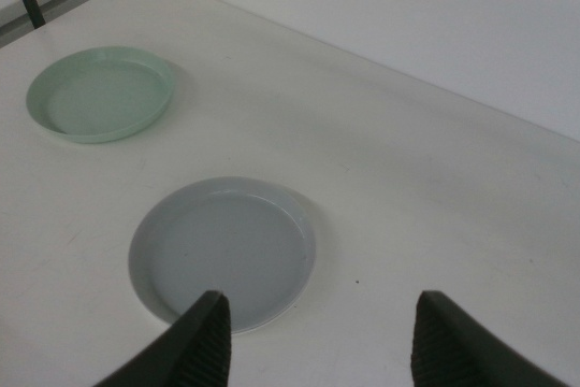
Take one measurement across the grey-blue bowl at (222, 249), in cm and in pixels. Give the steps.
Actual span ≈ 18.6 cm
Edge pixels: (133, 240), (313, 265)
Span in pixels = √((313 - 133)² + (265 - 240)²) = 182 px
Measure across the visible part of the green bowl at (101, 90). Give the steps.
Actual span ≈ 18.6 cm
Edge pixels: (28, 109), (173, 80)
Span in pixels = √((173 - 28)² + (109 - 80)²) = 148 px
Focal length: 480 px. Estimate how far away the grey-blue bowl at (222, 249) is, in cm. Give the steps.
Distance from the camera = focal length × actual span / span in pixels = 480 × 18.6 / 182 = 49.1 cm
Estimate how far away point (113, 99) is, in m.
0.664
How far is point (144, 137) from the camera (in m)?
0.619
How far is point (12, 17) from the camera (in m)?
0.785
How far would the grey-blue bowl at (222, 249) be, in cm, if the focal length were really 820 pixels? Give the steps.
Distance from the camera = focal length × actual span / span in pixels = 820 × 18.6 / 182 = 83.8 cm
